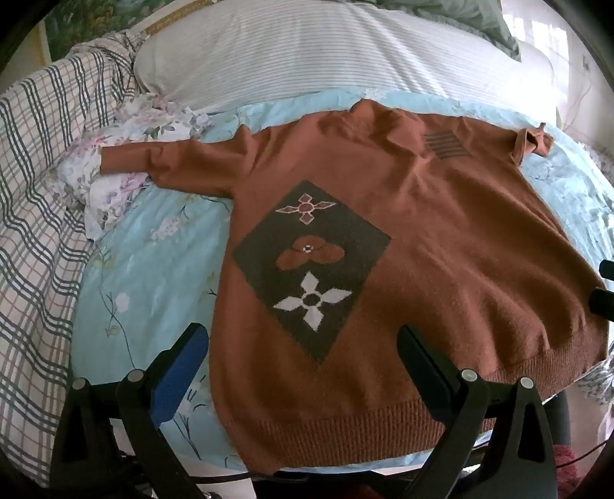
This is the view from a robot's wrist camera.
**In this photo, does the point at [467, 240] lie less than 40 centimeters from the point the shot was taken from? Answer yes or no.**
yes

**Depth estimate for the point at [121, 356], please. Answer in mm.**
Maybe 201 millimeters.

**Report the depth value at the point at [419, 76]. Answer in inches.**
It's 17.2 inches away.

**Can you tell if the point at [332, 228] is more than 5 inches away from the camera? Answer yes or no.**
yes

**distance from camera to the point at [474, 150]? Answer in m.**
It's 0.326 meters away.

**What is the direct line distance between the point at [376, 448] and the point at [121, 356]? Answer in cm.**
Just about 27.8 centimeters.

